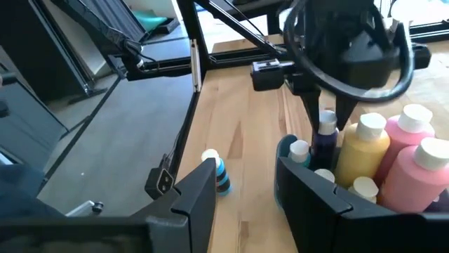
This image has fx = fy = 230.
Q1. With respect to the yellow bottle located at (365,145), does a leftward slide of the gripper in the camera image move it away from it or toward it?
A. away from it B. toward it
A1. A.

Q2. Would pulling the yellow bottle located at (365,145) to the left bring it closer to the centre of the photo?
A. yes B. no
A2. A.

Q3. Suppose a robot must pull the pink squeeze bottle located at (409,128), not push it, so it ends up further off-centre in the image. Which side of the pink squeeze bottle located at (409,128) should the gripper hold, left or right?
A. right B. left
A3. A.

